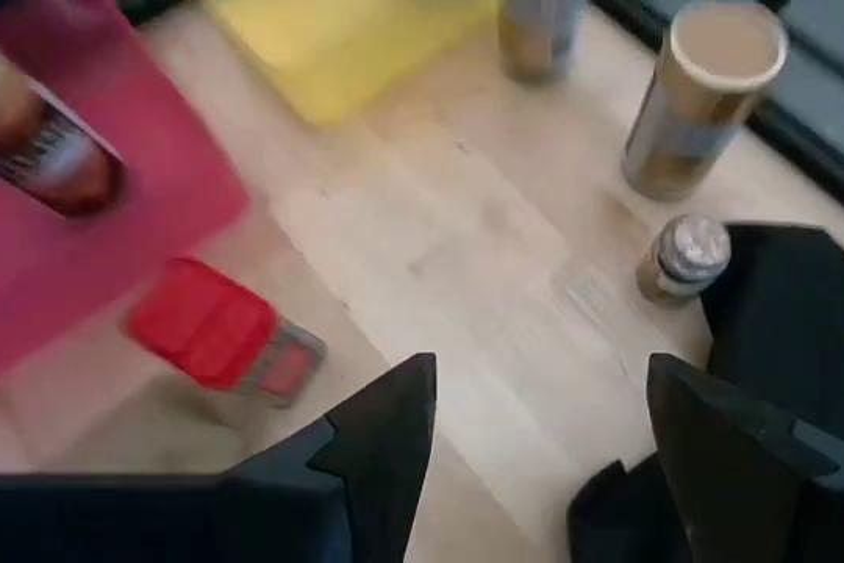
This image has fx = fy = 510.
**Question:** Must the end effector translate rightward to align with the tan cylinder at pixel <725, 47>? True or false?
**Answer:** true

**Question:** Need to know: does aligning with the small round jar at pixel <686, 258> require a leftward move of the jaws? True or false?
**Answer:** false

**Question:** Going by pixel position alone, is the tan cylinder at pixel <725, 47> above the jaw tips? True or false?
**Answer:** true

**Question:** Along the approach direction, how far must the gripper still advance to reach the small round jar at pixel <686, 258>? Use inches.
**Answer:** about 6.5 inches

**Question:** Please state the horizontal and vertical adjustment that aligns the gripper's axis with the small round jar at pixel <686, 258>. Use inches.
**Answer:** right by 3.6 inches, then down by 1.0 inches

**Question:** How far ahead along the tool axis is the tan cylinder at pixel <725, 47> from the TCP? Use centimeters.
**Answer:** about 18.4 centimeters

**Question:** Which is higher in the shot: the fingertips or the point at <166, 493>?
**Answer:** the fingertips

